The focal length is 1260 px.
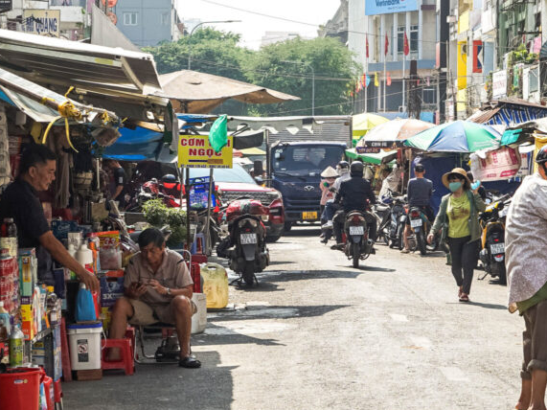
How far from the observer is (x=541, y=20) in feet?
149

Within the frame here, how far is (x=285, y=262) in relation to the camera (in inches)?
925

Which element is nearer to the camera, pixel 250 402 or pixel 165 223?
pixel 250 402

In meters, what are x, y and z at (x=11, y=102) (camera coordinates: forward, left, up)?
(7.77, 1.59, 0.63)

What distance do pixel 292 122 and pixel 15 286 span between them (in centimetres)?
1459

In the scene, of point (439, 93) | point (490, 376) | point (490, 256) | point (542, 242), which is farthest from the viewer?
point (439, 93)

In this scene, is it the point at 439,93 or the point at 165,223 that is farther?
the point at 439,93

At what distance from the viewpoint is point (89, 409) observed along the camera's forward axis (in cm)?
949

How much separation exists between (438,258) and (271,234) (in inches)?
149

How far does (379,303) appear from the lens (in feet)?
52.7

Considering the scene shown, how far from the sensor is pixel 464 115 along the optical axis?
67.6 meters

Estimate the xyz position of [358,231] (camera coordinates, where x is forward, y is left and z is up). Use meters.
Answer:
(21.36, -1.45, -0.45)

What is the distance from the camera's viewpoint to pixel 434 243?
26.1 meters

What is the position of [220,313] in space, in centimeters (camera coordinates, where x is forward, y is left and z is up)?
(1580, 66, -136)

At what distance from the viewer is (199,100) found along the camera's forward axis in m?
17.3

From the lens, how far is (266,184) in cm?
3530

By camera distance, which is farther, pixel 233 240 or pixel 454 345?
pixel 233 240

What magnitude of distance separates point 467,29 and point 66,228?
191 ft

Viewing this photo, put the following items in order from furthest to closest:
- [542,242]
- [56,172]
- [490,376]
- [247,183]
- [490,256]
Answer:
[247,183], [490,256], [56,172], [490,376], [542,242]

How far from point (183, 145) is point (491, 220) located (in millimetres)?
5329

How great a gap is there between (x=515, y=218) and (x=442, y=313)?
6366 mm

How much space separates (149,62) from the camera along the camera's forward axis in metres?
10.6

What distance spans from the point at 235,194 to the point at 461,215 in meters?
11.1
